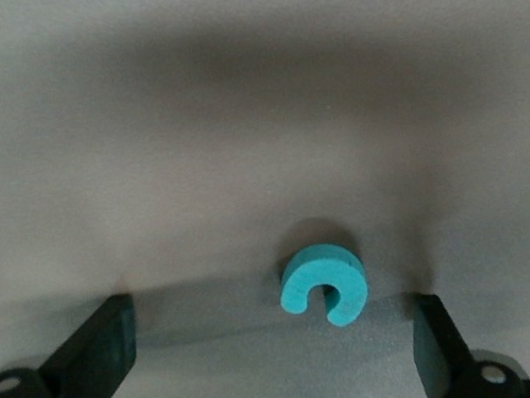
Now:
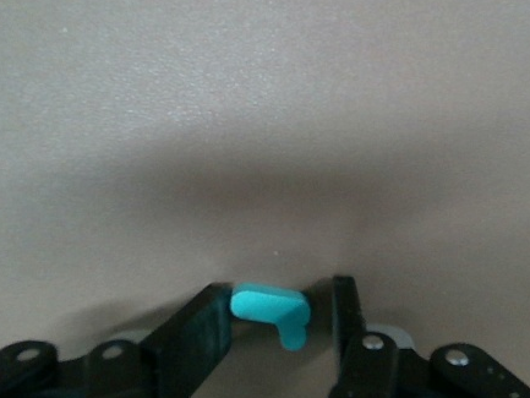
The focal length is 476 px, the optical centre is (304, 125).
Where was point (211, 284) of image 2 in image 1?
on the gripper
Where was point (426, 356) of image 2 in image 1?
on the gripper
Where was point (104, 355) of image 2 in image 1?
on the gripper
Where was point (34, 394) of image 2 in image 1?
on the gripper
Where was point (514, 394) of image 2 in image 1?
on the gripper
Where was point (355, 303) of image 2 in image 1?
on the gripper
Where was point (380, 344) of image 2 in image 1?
on the gripper
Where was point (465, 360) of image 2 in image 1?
on the gripper
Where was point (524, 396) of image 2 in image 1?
on the gripper
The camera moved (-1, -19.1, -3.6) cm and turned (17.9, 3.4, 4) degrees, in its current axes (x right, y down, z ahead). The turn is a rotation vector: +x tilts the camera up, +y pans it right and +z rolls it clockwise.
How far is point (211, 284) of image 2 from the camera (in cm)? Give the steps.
Match in image 1: it moves with the camera, so can't triangulate
Depth ≈ 15.2 cm
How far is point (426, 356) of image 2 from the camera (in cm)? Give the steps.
Match in image 1: it moves with the camera, so can't triangulate
Depth ≈ 16.1 cm
